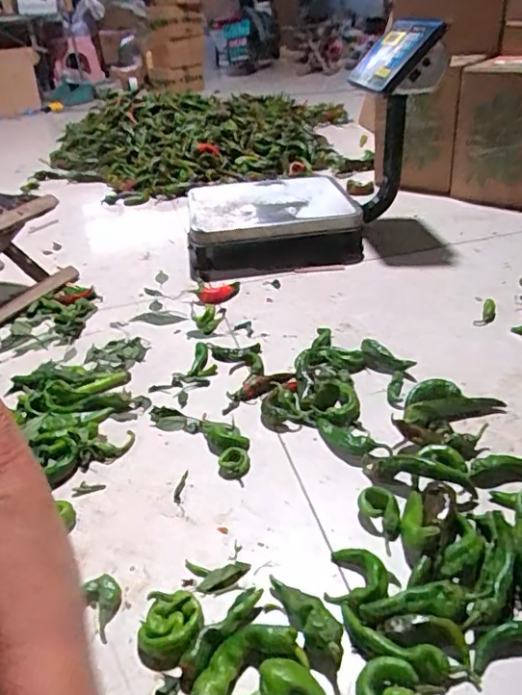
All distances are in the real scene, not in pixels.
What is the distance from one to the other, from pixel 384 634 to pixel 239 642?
0.383ft

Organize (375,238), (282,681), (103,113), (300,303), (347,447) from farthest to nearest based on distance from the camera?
(103,113), (375,238), (300,303), (347,447), (282,681)

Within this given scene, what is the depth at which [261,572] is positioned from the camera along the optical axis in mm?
509

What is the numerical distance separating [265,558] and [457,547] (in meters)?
0.177

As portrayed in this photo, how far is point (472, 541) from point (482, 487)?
0.099m

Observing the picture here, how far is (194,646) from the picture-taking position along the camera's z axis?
0.437 meters

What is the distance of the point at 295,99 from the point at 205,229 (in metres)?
1.728

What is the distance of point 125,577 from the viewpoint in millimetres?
519

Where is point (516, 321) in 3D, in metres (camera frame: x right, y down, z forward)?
(0.394, -0.041, 0.837)

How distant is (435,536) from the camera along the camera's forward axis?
480 mm

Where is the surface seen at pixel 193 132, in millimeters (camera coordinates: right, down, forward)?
(-215, -680, 1718)

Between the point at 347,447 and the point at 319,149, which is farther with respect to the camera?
the point at 319,149

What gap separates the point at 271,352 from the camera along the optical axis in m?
0.823

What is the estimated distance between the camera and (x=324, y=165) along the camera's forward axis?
1.594 metres

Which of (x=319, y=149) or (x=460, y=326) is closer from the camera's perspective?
(x=460, y=326)

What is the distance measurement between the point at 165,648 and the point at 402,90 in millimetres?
995

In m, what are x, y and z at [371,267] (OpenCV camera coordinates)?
(0.209, -0.152, 1.030)

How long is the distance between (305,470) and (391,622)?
0.665 feet

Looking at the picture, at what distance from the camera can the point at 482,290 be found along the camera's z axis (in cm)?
91.3

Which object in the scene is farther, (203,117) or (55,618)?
(203,117)

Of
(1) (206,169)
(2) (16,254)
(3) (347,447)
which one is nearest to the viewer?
(3) (347,447)

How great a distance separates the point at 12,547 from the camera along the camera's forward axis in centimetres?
26.6

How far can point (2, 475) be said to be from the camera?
0.921 feet
